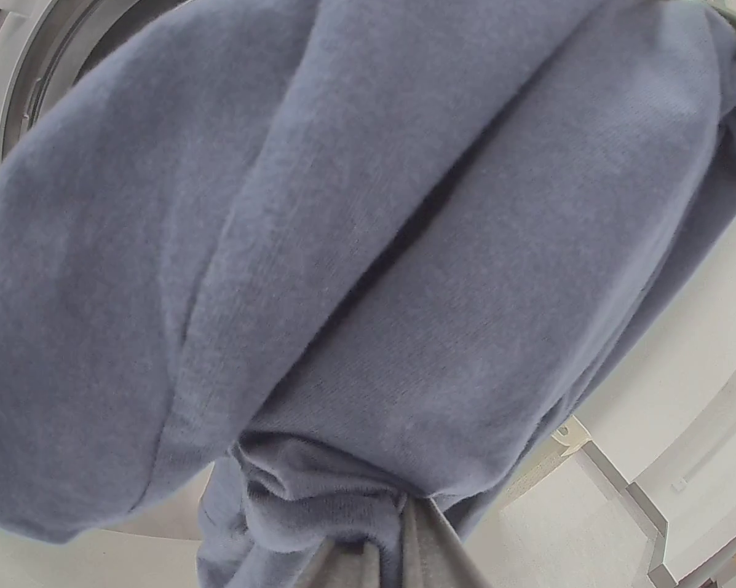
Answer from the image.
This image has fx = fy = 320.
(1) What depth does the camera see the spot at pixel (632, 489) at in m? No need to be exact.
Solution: 1.5
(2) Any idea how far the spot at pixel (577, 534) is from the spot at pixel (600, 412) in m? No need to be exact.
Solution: 1.1
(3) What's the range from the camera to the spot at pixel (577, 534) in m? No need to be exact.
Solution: 0.9
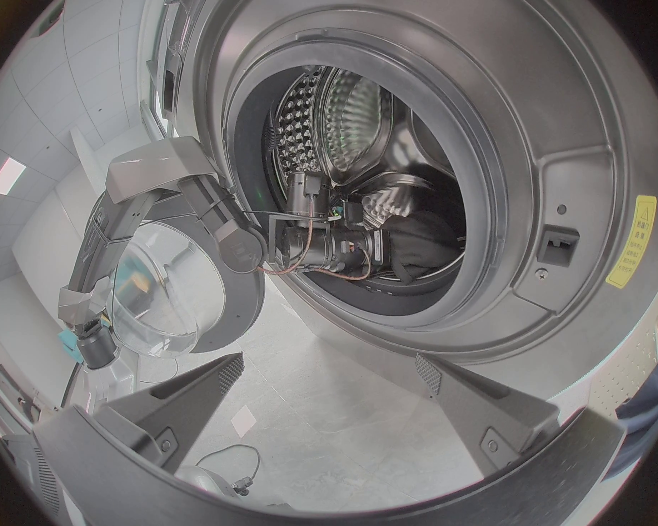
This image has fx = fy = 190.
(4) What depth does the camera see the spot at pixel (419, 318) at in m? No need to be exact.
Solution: 0.2
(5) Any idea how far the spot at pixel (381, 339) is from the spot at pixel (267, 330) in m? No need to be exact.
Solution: 0.6
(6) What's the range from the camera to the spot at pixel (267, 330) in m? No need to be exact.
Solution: 0.8
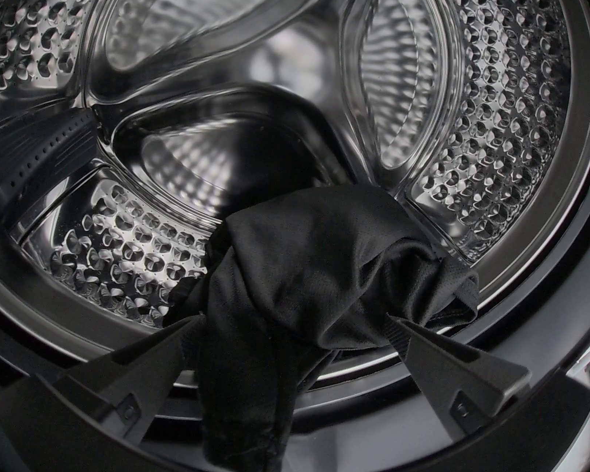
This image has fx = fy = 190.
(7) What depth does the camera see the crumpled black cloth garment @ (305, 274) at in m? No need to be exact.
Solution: 0.1
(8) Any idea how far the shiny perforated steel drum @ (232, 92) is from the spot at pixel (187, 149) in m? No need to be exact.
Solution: 0.1
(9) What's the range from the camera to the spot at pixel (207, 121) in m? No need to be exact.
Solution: 0.2
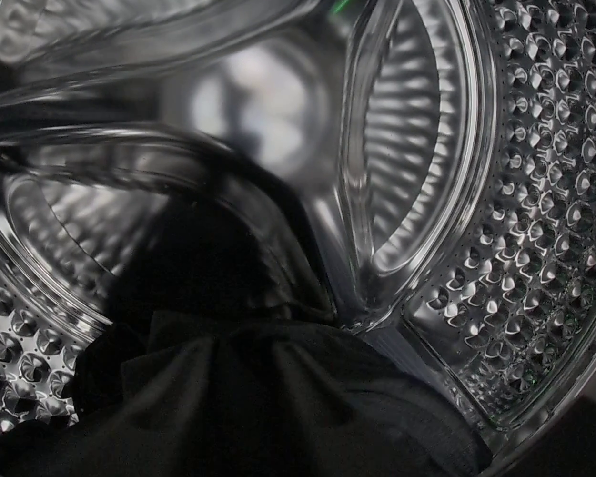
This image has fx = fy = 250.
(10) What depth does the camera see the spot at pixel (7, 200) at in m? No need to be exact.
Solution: 0.1
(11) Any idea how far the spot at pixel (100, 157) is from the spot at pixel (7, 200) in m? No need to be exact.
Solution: 0.1
